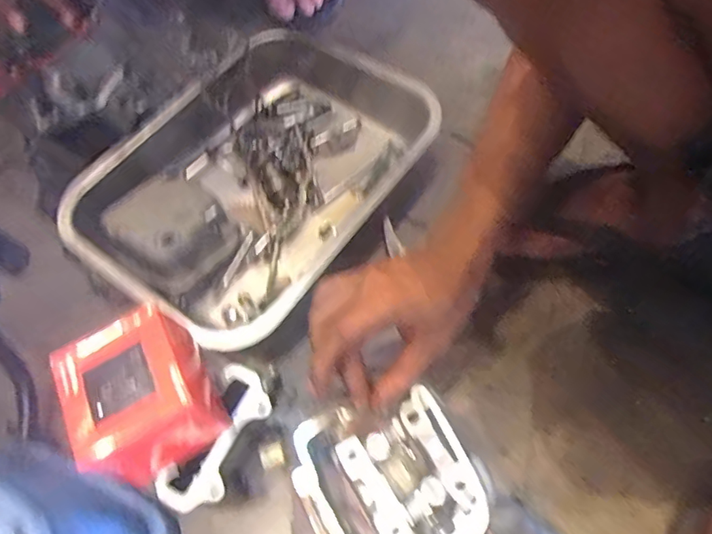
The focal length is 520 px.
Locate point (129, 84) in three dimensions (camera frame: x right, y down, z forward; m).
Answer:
(-0.231, -0.187, 0.531)

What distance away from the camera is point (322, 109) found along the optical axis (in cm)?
62.6

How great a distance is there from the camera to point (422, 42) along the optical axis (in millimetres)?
709

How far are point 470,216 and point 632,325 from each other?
0.208 meters

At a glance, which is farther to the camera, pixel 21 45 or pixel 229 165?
pixel 229 165

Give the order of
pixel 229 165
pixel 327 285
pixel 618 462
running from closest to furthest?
1. pixel 327 285
2. pixel 618 462
3. pixel 229 165

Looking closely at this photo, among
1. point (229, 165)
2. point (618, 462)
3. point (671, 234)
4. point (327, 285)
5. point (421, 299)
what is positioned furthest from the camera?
point (229, 165)

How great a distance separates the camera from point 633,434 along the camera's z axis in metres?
0.426

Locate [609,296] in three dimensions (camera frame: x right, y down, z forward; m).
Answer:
(0.233, 0.027, 0.474)

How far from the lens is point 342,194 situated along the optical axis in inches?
22.66

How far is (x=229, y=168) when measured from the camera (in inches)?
24.32

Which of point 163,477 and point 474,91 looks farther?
point 474,91

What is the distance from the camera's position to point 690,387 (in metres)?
0.430

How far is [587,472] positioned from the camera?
41.2 cm

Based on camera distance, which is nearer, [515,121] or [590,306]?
[515,121]

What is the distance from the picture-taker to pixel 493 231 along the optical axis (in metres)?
0.373

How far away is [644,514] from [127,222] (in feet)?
1.671

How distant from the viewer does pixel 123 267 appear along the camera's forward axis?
18.17 inches

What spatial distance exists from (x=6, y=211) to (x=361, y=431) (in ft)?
2.127

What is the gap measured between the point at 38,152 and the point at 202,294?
22.3cm

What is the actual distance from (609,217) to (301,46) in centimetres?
42.3

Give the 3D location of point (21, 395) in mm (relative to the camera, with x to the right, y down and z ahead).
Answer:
(-305, 117, 472)

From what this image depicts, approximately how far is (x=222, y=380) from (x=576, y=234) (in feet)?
1.107
